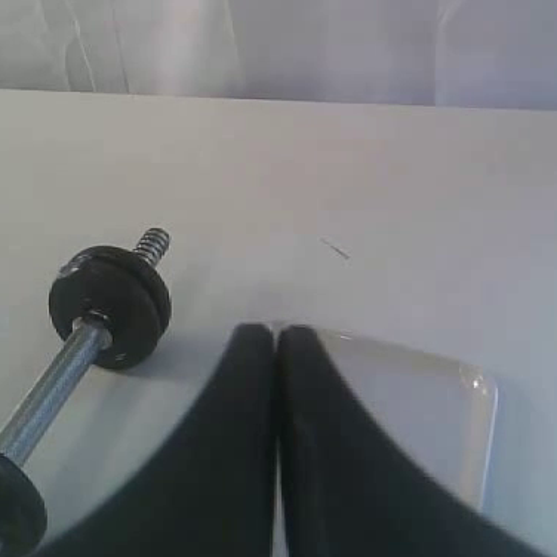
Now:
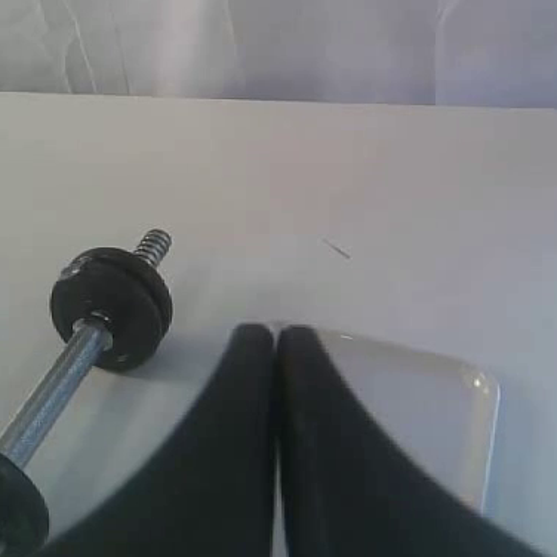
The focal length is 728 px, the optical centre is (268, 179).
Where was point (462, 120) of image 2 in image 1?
[462, 121]
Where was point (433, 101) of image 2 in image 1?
[433, 102]
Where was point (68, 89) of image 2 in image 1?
[68, 87]
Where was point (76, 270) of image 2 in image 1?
[74, 268]
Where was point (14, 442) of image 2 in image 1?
[11, 440]
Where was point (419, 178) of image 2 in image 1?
[419, 179]
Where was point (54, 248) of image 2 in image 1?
[52, 246]
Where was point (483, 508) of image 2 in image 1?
[481, 508]
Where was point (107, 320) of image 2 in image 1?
[106, 319]
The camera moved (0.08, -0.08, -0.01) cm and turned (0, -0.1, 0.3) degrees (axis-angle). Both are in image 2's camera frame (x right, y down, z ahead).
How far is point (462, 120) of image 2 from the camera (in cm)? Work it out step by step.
Same point in image 1: (462, 121)
Lens distortion: small
Corrected for the turn = (462, 121) rotated by (0, 0.1, -0.3) degrees = (463, 120)
Disparity in x = 463 − 462 = 1 px, too small to triangulate
Depth by eye ≈ 87.1 cm
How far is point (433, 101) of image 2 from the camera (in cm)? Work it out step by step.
Same point in image 1: (433, 102)
Lens distortion: small
Corrected for the turn = (433, 102) rotated by (0, 0.1, -0.3) degrees = (434, 101)
Disparity in x = 434 − 433 = 1 px, too small to triangulate
Depth by eye ≈ 91.8 cm
